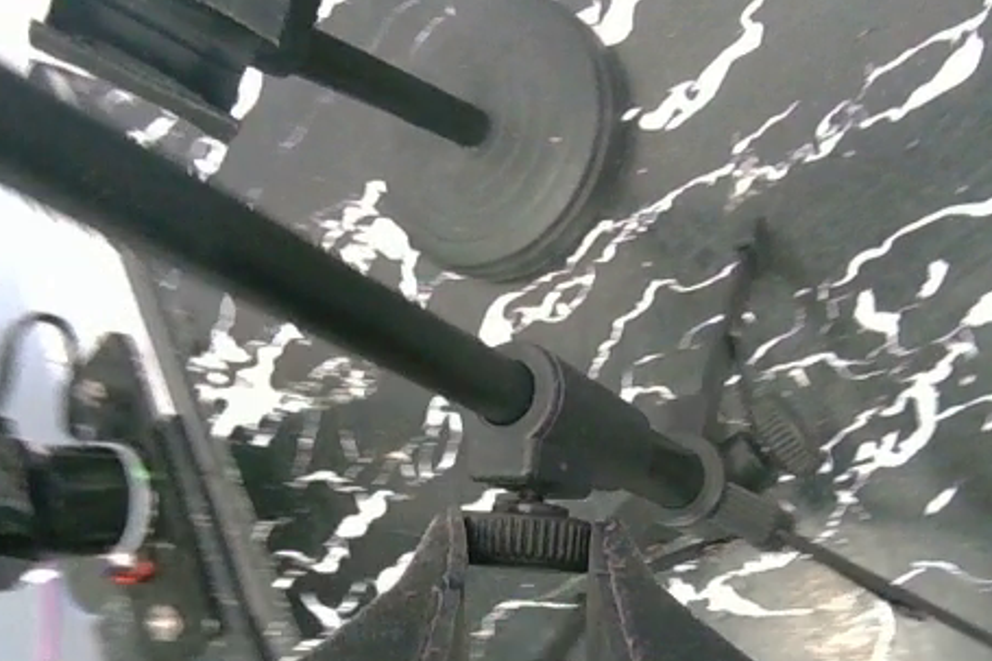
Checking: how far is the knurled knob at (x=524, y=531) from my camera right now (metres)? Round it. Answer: I'd say 0.14 metres.
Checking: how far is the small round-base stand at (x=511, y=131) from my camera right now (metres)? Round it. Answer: I'd say 0.33 metres.
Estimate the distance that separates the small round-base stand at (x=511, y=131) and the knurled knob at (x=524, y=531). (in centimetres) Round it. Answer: Best guess: 24 centimetres.
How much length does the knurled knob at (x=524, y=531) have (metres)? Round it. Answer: About 0.02 metres, I think.
